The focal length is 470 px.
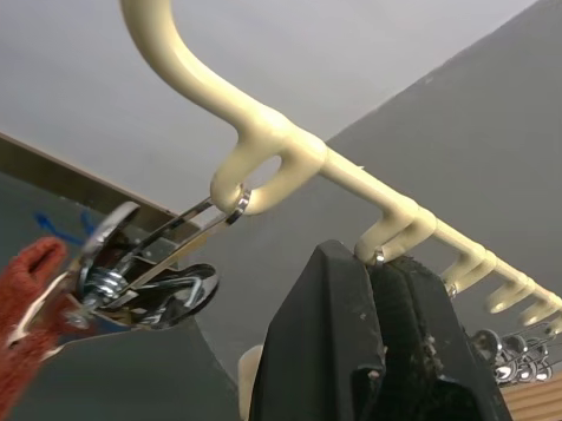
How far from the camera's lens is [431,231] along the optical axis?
92mm

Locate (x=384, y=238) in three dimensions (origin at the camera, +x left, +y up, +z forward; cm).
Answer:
(-2.0, -0.6, 8.8)

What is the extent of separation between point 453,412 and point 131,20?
7.4 centimetres

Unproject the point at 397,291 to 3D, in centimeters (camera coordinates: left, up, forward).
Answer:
(-1.9, -1.3, 7.5)

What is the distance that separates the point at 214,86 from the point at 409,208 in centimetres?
4.2

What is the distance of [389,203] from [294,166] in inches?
0.80

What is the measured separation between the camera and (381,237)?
8.8 centimetres

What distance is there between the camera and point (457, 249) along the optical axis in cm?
10.6

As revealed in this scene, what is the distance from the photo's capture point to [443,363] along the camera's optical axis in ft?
0.201

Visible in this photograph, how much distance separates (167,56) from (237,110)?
14 mm

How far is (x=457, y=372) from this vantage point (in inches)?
2.39

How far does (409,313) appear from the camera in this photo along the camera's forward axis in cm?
7.0

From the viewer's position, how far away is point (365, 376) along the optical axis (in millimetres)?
59

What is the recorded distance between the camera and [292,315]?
0.240ft

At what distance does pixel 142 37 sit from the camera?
2.96 inches

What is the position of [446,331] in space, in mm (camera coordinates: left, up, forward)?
(-25, -18, 67)

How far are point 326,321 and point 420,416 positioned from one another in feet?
0.060
